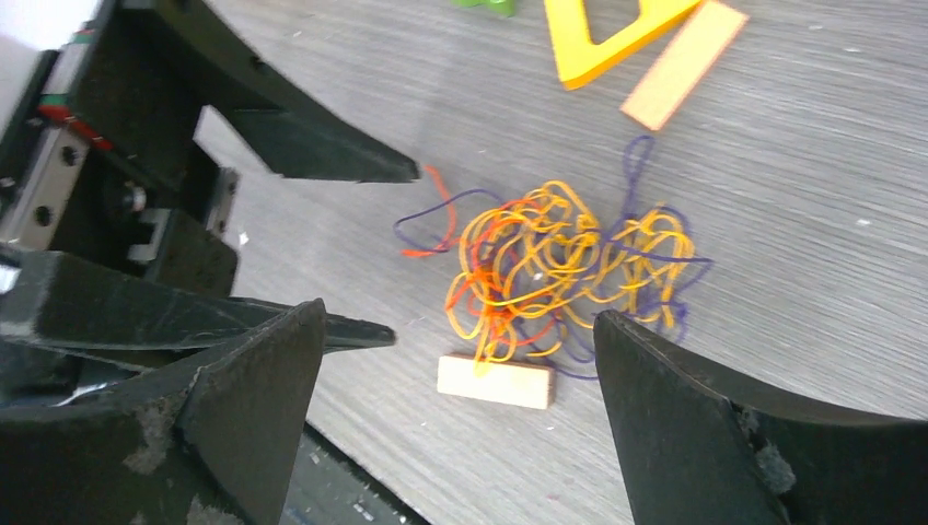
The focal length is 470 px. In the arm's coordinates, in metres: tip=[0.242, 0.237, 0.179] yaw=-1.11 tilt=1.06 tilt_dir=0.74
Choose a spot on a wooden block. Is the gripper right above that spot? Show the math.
Wooden block: at (707, 33)
Spot straight below the gripper: (576, 318)
Offset right in the image ~ 0.081 m
Offset up in the image ~ 0.159 m
Image right, in the arm's axes = (cos(yaw), sin(yaw)) = (cos(-1.11), sin(-1.11)) = (0.445, -0.896)
Image up, in the arm's axes = (-sin(yaw), cos(yaw)) = (0.896, 0.445)
Move = offset right * image right + offset up * image up = 0.081 * (0.445, -0.896) + 0.159 * (0.896, 0.445) = (0.179, -0.002) m
Goal = tip + move = (0.242, 0.237) + (0.179, -0.002) = (0.421, 0.235) m
Distance to move = sqrt(0.179**2 + (-0.002)**2) = 0.179 m
Lined up (within 0.02 m)? 0.179 >= 0.02, so no
